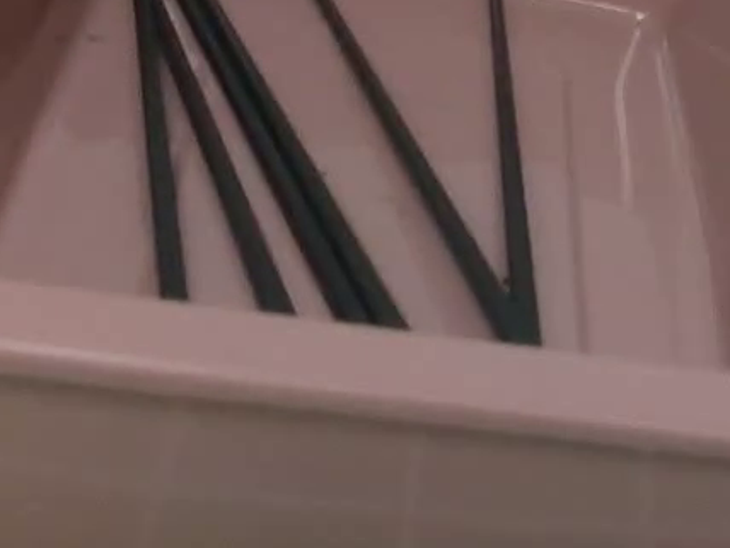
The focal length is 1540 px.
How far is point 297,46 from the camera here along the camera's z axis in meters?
0.435

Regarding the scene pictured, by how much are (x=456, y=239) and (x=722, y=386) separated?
0.152 meters

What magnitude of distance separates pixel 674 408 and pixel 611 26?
272mm

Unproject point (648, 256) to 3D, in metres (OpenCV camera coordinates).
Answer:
(0.072, -0.004, 0.388)

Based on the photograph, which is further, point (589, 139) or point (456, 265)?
point (589, 139)

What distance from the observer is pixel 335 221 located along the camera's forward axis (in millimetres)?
372

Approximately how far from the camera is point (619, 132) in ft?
1.408

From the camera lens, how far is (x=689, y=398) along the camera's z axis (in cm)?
22.3

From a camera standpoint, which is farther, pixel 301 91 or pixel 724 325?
pixel 301 91

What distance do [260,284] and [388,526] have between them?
0.102 m

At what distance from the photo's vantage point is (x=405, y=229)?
1.252ft

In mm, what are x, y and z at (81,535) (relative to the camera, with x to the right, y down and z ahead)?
(-47, 44, 276)

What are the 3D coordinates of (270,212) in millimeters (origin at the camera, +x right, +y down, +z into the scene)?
(-22, -15, 380)

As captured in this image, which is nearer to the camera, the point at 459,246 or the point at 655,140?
the point at 459,246

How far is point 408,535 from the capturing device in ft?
0.883

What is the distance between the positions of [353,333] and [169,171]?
16.7 cm

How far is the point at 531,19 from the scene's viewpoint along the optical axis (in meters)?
0.468

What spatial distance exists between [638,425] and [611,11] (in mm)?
283

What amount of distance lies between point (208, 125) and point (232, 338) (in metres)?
0.184

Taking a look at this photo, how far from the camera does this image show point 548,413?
0.715ft

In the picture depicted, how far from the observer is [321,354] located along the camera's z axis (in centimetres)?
21.9
